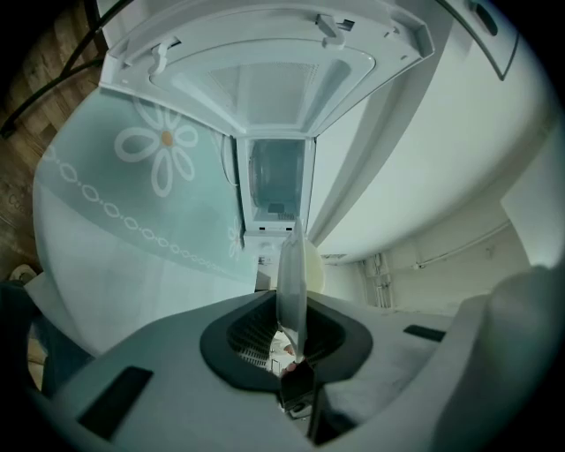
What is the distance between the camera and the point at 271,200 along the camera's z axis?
0.67 metres

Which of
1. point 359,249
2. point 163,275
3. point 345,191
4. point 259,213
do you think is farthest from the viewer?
point 359,249

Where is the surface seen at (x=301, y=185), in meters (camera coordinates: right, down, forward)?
(0.063, -0.137, 0.433)

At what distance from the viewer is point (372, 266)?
2.77 meters

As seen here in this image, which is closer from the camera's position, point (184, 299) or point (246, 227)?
point (184, 299)

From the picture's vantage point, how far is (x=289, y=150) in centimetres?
58.6

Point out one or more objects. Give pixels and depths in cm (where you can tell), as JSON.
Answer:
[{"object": "open microwave", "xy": [276, 177], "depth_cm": 65.9}, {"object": "plate", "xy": [291, 265]}]

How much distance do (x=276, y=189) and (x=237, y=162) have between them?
30.3 centimetres

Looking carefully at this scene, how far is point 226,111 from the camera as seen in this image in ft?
0.62

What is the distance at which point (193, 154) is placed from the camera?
7.91 inches

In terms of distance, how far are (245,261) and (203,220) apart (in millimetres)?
385

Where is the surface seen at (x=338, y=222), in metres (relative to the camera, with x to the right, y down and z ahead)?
(0.564, -0.038, 1.288)

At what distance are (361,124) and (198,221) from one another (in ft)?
2.90

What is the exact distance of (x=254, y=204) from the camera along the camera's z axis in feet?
1.70

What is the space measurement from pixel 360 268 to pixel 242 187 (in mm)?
3716

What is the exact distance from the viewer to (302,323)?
0.265 ft

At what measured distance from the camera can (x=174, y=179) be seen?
164mm

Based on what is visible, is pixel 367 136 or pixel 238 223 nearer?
pixel 238 223
